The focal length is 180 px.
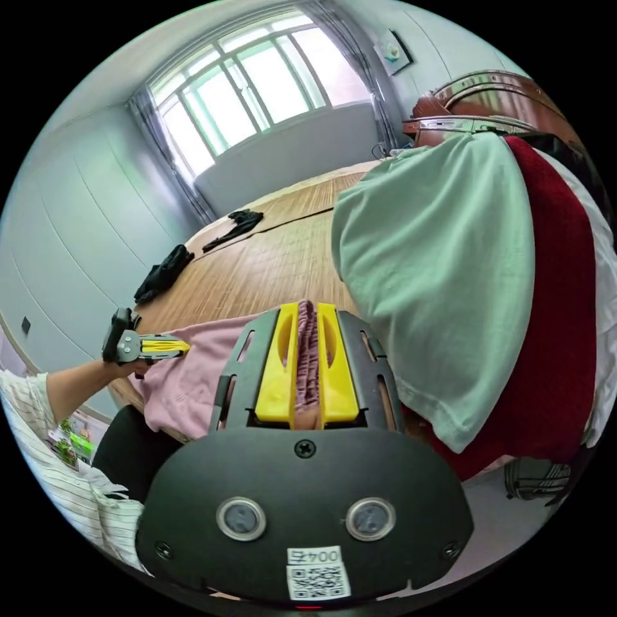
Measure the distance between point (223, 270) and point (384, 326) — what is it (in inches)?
24.07

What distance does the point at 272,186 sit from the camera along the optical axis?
1.747 m

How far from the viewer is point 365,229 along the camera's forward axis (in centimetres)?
19.5

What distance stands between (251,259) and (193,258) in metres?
0.642

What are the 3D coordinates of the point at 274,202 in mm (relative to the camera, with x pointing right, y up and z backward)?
(-225, 716, -1016)

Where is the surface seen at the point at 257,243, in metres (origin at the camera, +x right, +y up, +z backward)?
(-0.197, 0.267, -0.638)

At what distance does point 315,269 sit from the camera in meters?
0.399

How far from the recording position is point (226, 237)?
846 mm

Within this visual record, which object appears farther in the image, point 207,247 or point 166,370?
point 207,247

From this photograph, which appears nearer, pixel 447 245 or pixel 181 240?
pixel 447 245

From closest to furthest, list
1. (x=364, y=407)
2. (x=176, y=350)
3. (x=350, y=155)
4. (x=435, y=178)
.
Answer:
1. (x=364, y=407)
2. (x=435, y=178)
3. (x=176, y=350)
4. (x=350, y=155)

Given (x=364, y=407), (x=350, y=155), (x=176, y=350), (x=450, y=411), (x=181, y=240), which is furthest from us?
(x=181, y=240)

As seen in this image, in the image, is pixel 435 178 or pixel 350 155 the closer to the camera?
pixel 435 178

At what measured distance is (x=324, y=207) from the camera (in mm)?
625

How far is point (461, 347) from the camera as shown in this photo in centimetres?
9.6

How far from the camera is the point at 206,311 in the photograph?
0.469m

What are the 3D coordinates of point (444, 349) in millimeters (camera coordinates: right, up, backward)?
(99, -26, -107)

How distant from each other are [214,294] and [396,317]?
0.535 meters

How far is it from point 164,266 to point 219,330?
72.7cm

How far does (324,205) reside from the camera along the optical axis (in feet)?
2.125

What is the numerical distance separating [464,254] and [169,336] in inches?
21.11

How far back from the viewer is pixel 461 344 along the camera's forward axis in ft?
0.315

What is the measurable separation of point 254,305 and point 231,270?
10.44 inches
